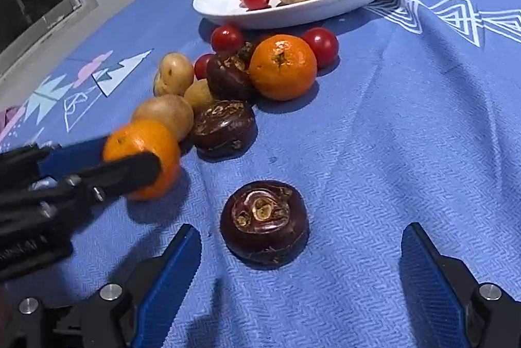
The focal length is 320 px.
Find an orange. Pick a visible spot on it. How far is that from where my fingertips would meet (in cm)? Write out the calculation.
Where the fingertips would meet: pixel (305, 232), depth ≈ 12.9 cm
Orange: pixel (281, 66), depth ≈ 19.8 cm
Ahead = object depth − fingertip depth = 19.8 − 12.9 = 6.9 cm
Right of the fingertips ≈ -1.4 cm
Down from the fingertips ≈ -8.6 cm
Total distance = √(ahead² + right² + down²) = √(6.9² + (-1.4)² + (-8.6)²) = 11.1 cm
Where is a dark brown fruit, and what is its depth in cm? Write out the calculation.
Position in the image: (264, 224)
Edges: (221, 216), (308, 228)
Apparent span = √((308 − 221)² + (228 − 216)²) = 88 px
True span ≈ 4.0 cm
Depth = focal length × true span / apparent span = 320 × 4.0 / 88 = 14.5 cm
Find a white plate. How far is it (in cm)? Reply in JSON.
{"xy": [219, 3], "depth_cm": 36.7}
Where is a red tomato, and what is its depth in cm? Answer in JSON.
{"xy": [322, 40], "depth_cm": 22.7}
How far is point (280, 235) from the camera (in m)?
0.13
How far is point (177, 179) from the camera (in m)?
0.19
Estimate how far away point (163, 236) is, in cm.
16.3
